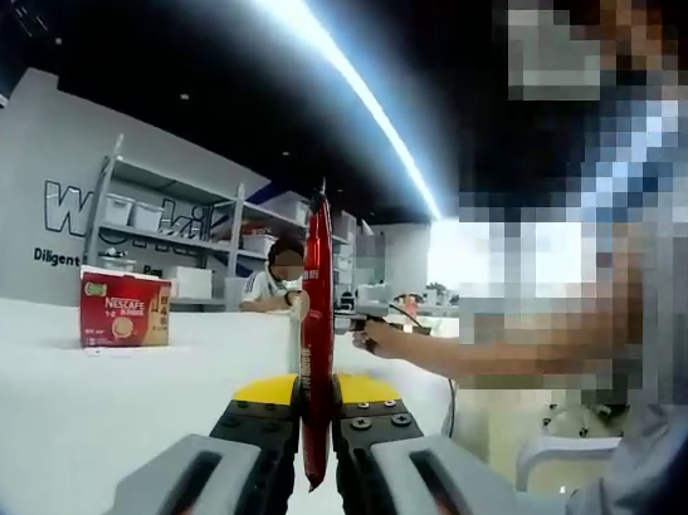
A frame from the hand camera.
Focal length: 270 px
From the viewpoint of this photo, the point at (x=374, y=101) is 210 cm away.
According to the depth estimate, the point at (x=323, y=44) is 140 cm from the camera.
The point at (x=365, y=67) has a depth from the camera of 194 cm.
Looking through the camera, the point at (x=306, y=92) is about 223 cm away.
